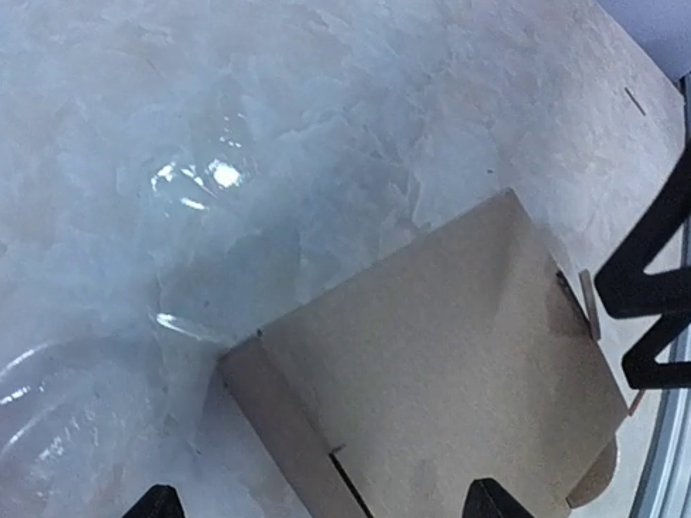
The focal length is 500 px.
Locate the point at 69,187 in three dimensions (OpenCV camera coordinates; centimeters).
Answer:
(-10.6, -2.8, 17.1)

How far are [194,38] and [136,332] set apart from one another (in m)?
0.14

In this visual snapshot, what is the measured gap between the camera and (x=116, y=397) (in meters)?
0.16

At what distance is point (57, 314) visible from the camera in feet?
0.51

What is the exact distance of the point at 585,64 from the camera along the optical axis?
0.36 metres

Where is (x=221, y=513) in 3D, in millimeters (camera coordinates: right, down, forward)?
(-43, 90, 158)

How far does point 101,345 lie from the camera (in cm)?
15.9

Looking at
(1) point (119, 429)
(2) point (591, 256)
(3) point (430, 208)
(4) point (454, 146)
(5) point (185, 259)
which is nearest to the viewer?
(1) point (119, 429)

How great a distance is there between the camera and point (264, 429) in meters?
0.16

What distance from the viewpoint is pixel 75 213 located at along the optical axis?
0.17 meters

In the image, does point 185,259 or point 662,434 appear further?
point 662,434

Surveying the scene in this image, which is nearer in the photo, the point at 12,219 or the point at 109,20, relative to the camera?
the point at 12,219

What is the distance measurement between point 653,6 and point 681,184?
1.579 ft

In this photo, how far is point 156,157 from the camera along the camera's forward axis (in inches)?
7.45

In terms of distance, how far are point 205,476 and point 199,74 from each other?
0.17m

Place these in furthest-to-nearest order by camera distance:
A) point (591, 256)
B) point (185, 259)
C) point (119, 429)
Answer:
point (591, 256) → point (185, 259) → point (119, 429)

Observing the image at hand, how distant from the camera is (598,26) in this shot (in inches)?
15.84

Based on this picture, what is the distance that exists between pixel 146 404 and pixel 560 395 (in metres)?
0.14

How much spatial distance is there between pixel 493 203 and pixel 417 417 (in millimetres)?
80

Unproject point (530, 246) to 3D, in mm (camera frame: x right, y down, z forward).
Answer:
(66, -5, 171)

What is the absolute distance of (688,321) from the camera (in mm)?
167

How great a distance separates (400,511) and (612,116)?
35.1 centimetres
